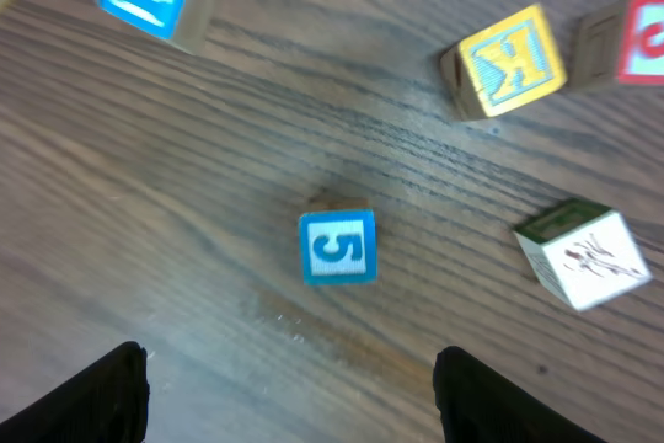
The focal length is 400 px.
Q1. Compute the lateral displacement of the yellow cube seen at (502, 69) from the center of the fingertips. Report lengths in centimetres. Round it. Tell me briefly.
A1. Estimate: 7 cm right.

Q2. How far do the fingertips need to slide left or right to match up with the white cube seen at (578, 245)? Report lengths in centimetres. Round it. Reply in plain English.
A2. 11 cm right to line up with the white cube seen at (578, 245).

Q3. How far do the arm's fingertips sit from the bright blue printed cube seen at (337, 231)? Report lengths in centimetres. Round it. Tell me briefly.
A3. My estimate: 7 cm.

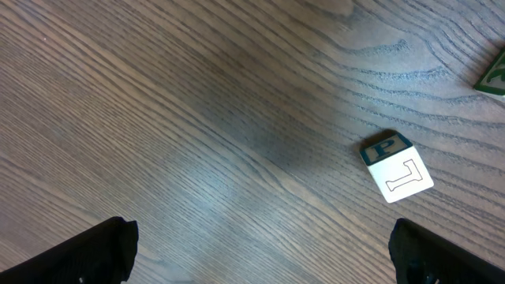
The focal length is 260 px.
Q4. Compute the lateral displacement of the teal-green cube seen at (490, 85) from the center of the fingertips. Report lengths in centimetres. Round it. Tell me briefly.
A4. Estimate: 14 cm right.

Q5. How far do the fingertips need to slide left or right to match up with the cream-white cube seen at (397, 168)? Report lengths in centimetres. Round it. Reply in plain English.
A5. 9 cm right to line up with the cream-white cube seen at (397, 168).

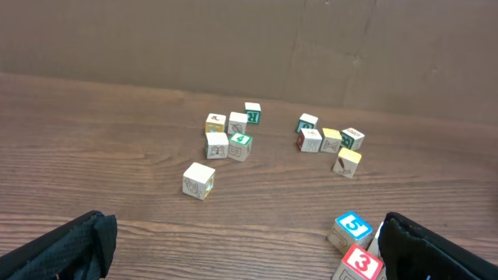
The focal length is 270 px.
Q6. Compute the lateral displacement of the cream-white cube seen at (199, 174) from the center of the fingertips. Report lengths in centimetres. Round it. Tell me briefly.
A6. Estimate: 5 cm left.

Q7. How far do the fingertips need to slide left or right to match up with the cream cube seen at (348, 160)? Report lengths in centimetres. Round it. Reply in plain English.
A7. 17 cm right to line up with the cream cube seen at (348, 160).

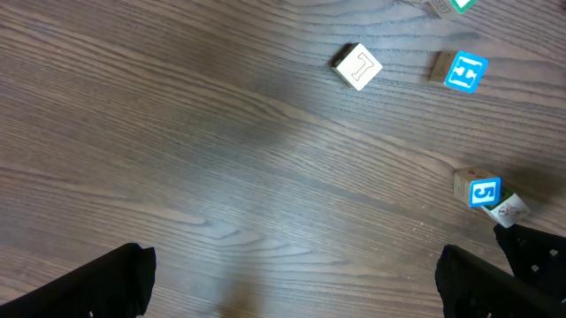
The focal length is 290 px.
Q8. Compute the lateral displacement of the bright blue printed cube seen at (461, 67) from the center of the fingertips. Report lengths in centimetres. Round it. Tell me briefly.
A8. Estimate: 16 cm right.

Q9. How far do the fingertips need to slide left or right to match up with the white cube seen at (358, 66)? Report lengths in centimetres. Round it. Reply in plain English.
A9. 7 cm right to line up with the white cube seen at (358, 66).

